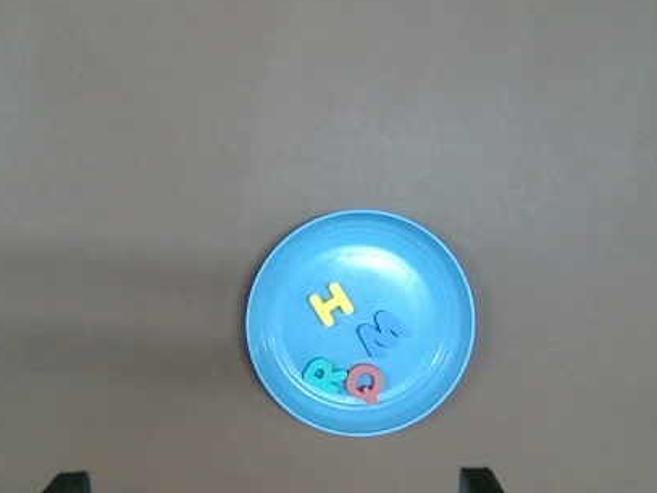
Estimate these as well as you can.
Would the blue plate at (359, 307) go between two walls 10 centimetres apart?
nope
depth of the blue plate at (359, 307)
Looks like 55.2 centimetres.
